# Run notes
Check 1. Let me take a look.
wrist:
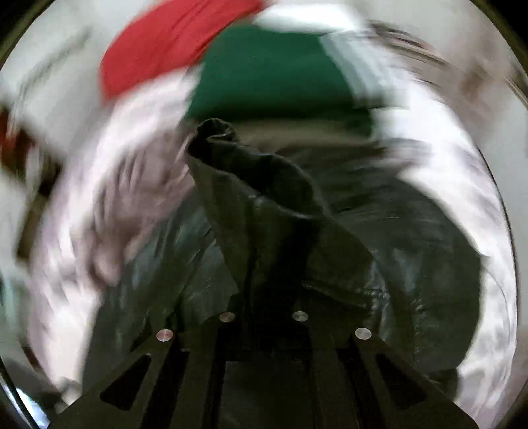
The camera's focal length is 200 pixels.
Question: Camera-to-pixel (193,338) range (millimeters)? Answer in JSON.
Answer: {"estimate_mm": 64}

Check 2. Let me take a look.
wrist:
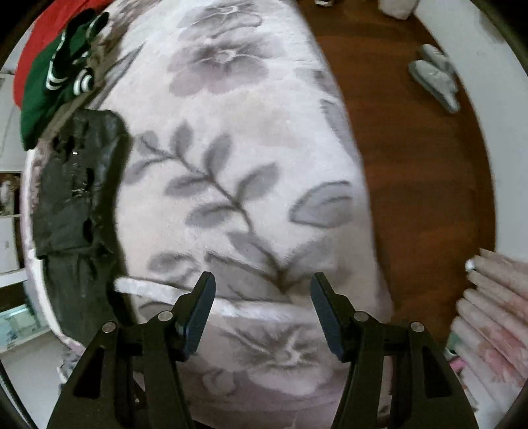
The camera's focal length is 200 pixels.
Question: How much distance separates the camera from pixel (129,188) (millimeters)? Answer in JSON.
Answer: {"estimate_mm": 233}

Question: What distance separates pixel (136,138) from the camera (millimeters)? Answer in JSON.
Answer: {"estimate_mm": 229}

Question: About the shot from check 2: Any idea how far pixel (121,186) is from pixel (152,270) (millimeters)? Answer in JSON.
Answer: {"estimate_mm": 130}

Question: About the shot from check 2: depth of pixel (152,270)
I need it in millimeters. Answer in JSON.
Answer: {"estimate_mm": 223}

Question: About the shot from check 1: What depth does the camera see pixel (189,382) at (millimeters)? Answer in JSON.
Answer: {"estimate_mm": 42}

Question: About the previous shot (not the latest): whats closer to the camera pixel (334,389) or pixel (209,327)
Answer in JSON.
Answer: {"estimate": "pixel (334,389)"}

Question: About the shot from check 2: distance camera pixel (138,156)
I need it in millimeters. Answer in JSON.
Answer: {"estimate_mm": 228}

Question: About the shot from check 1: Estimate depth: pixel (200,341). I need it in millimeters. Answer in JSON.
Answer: {"estimate_mm": 63}

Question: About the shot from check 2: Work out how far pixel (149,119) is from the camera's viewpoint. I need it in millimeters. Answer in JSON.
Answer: {"estimate_mm": 224}

